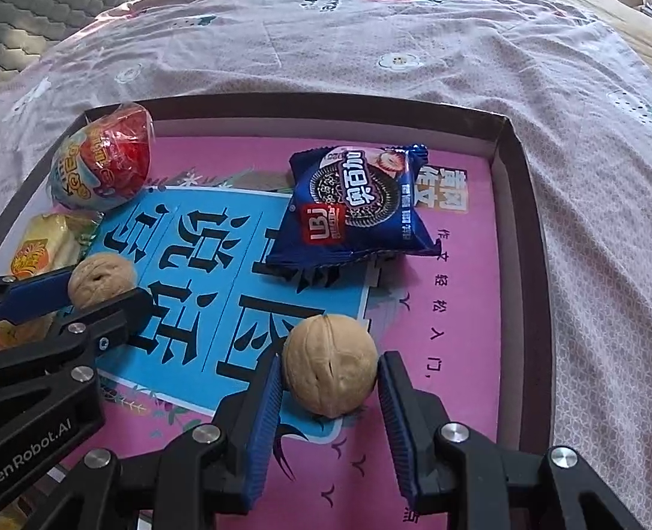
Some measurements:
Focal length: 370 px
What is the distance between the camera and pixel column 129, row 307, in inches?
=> 5.5
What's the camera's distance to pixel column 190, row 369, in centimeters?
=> 14.1
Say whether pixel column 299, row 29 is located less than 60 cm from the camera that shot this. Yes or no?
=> yes
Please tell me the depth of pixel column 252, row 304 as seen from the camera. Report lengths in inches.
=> 6.2
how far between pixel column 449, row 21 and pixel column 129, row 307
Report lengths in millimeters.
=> 390
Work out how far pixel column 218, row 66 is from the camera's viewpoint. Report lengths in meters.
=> 0.287
